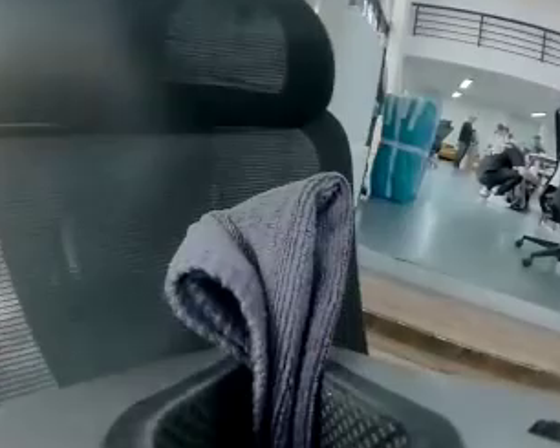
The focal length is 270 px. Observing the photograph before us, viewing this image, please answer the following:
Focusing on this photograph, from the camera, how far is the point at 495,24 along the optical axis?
14.107 feet

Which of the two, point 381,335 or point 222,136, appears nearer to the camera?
point 222,136

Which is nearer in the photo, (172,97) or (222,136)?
(172,97)

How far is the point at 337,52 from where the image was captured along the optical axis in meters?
0.850

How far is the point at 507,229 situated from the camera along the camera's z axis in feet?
6.671

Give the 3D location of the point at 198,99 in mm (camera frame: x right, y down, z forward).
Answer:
(-77, -118, 244)

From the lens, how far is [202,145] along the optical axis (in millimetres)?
271

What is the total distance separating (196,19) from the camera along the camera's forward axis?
216mm

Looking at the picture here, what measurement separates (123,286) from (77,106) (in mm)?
162

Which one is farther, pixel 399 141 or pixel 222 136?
pixel 399 141

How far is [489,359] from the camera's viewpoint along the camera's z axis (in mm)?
920

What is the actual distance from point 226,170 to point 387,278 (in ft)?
4.363

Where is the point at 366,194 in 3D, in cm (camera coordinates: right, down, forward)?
(78.1, -26.0, 244.3)

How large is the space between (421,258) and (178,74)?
1545mm

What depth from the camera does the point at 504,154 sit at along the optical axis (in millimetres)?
2637

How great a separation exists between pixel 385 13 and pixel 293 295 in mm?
5819

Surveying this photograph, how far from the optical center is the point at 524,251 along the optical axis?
1612mm

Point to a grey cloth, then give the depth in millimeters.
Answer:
[280,295], 85 millimeters
